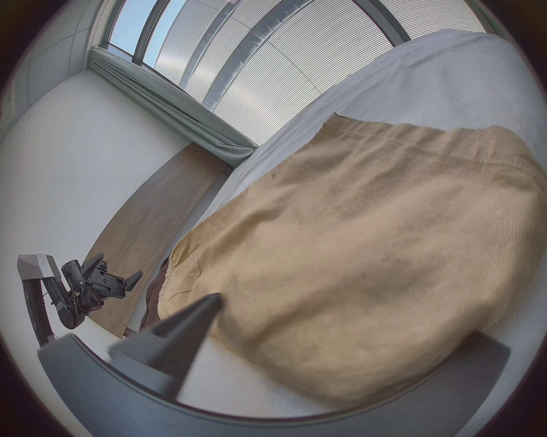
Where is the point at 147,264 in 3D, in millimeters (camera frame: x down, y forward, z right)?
(259, 666, -718)

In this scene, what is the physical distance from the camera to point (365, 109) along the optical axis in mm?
161

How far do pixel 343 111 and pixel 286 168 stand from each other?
0.158 m

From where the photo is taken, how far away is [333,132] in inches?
6.72

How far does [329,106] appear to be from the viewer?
0.323 m

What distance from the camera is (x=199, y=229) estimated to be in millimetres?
295

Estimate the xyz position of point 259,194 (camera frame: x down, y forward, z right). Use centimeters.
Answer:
(-4.4, 25.5, -2.2)

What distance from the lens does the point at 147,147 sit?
0.880 metres

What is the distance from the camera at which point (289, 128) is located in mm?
576

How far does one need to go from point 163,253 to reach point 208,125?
98.4cm

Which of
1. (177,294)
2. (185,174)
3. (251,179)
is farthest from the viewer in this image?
(185,174)

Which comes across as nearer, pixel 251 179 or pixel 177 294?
pixel 177 294

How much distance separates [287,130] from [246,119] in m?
0.616

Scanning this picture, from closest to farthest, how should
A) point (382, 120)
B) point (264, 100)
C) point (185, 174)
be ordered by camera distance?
point (382, 120)
point (264, 100)
point (185, 174)

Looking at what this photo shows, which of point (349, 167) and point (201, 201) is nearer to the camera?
point (349, 167)

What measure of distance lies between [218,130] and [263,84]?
482mm

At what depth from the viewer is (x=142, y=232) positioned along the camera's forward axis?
704mm

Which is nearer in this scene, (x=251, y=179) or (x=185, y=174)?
(x=251, y=179)

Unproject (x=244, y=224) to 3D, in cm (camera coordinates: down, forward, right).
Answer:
(0.8, 20.6, -4.0)

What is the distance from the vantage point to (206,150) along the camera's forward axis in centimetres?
119.4

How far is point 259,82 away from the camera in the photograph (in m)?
0.775

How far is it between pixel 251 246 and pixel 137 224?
37.48 inches

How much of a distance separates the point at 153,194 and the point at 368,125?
113.1cm
